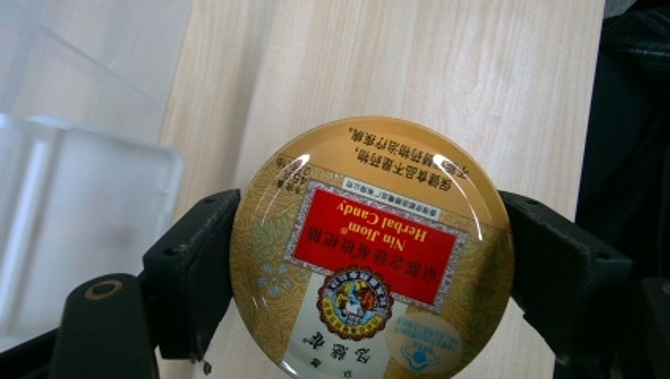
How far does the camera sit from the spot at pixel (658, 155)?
It's about 25.9 centimetres away.
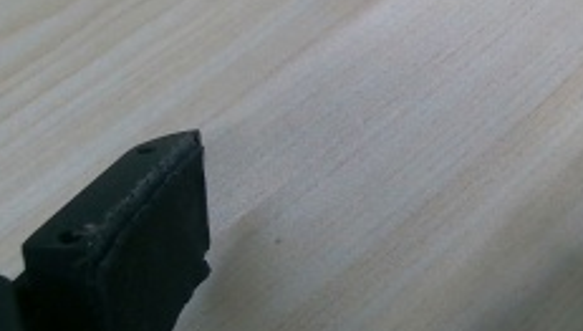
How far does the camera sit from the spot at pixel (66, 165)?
It's about 13.0 centimetres away.
